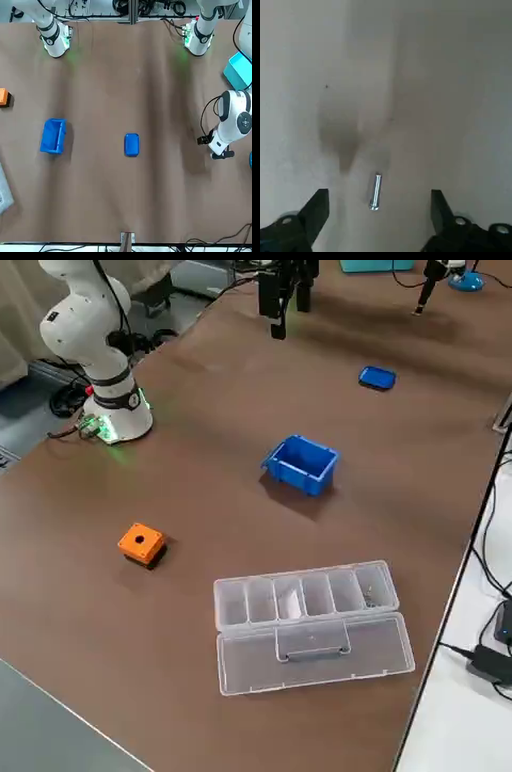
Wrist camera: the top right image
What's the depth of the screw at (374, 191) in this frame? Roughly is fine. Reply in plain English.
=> The camera is separated from the screw at (374, 191) by 0.18 meters.
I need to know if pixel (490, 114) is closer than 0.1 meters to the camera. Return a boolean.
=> False
